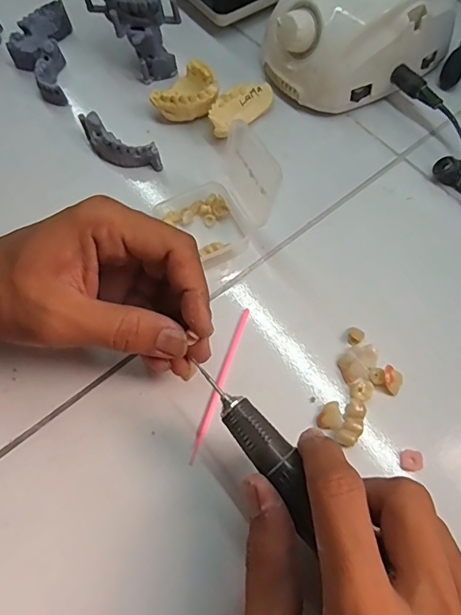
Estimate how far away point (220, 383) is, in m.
0.278
